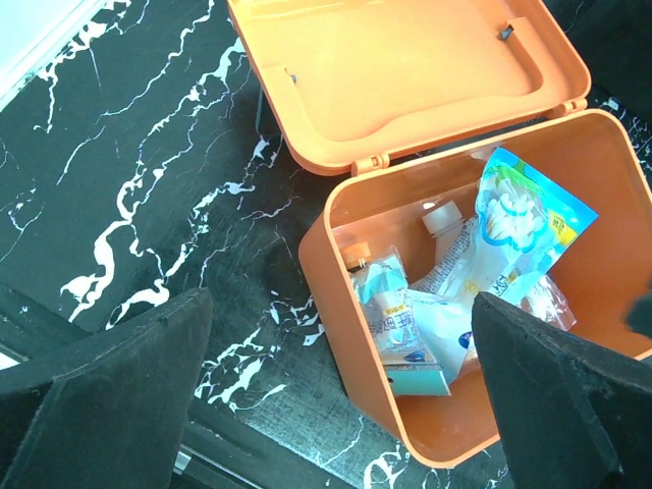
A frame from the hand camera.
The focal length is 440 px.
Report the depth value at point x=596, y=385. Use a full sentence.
The depth at point x=596, y=385 is 74 millimetres.
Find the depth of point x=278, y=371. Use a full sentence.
The distance from the camera to point x=278, y=371 is 329 millimetres.
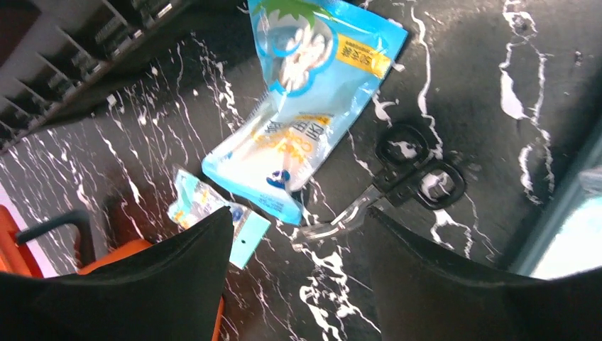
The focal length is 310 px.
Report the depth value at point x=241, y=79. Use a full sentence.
The depth at point x=241, y=79 is 236 millimetres.
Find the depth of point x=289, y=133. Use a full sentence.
The distance from the camera to point x=289, y=133 is 208 millimetres.
